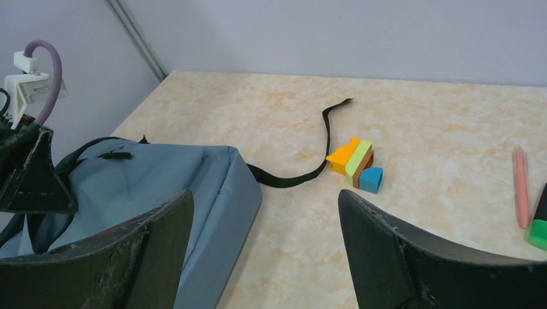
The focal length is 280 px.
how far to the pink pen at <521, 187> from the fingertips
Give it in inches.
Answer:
17.4 inches
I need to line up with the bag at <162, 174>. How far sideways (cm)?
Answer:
left 14.8 centimeters
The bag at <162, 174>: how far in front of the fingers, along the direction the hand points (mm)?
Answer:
147 millimeters
